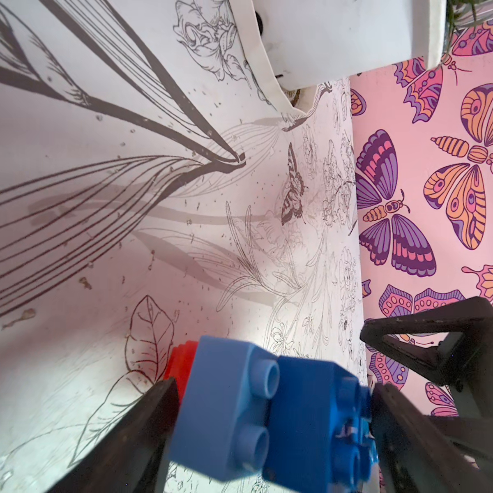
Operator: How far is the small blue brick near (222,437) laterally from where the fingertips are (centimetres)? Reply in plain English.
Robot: Maybe 1.4 centimetres left.
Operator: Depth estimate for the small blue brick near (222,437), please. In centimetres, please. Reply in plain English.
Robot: Depth: 7.2 centimetres.
